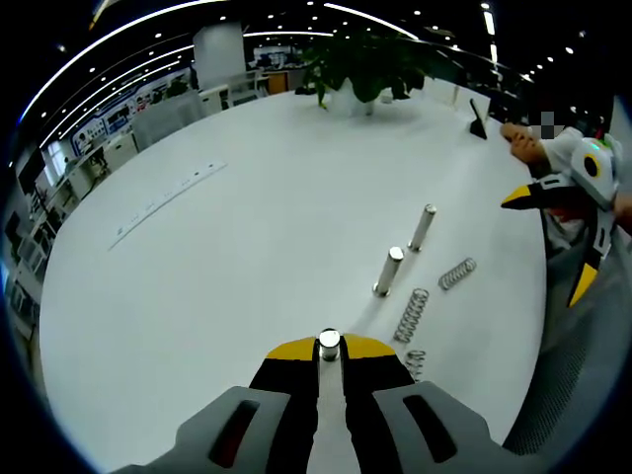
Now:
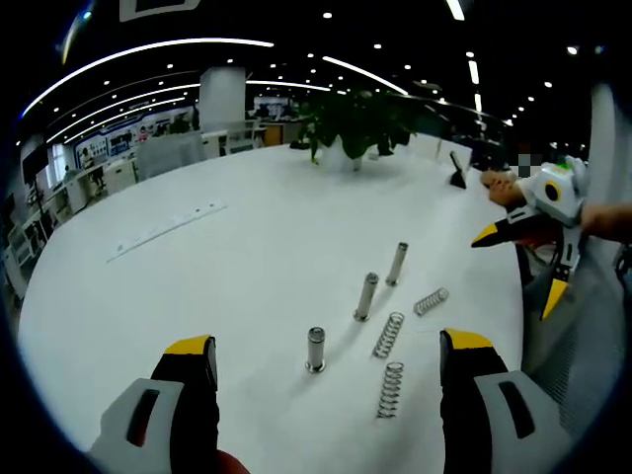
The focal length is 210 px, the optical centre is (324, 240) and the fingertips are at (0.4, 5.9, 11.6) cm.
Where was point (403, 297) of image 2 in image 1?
[427, 268]
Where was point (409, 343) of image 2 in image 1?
[433, 322]
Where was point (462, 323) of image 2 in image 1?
[488, 300]
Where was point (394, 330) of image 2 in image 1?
[418, 309]
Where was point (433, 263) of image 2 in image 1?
[458, 224]
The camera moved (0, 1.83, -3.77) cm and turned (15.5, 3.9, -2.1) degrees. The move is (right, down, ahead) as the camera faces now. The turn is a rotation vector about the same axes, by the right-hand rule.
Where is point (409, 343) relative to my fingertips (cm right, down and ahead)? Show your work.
Same point in image 1: (433, 322)
Lens distortion: significant, but it mostly cancels in the depth
With the camera's turn undone = (433, 322) rotated by (-15.5, -3.9, 2.1) degrees = (427, 397)
Parallax in y = 397 - 343 = 54 px
Pixels from centre = 397 - 240 = 157 px
Depth = (focal length · move down - pixels from centre · move ahead) / parallax = (210 · 1.83 - 157 · (-3.77)) / 54 = (384.3 - (-591.89)) / 54 = 976.19 / 54 = 18.1 cm
Right of the camera ≈ 8.5 cm
Down from the camera ≈ 10.4 cm
From the fingertips = (right, down, depth) - fingertips = (8.5, 10.4, 18.1) - (0.4, 5.9, 11.6) = (8.1, 4.5, 6.5) cm
Between the fingers? no
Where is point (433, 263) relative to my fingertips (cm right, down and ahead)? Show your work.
Same point in image 1: (458, 224)
Lens distortion: too large to triangulate
Depth ≈ 29.6 cm
Right of the camera ≈ 16.9 cm
Down from the camera ≈ 3.6 cm
From the fingertips = (right, down, depth) - fingertips = (16.9, 3.6, 29.6) - (0.4, 5.9, 11.6) = (16.5, -2.3, 18.0) cm
Between the fingers? no
